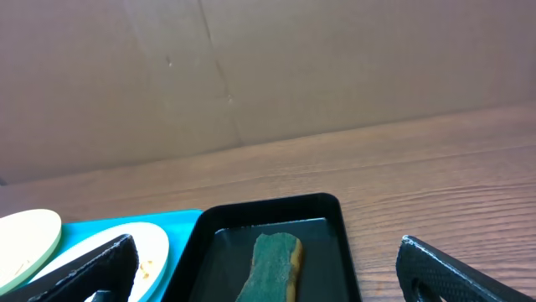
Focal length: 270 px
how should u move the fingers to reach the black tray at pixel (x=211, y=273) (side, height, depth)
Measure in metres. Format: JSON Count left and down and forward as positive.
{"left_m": 0.07, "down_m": 0.20, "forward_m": 0.16}
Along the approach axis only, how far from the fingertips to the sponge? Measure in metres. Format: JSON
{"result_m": 0.16}
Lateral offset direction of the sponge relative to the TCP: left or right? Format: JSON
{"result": "right"}
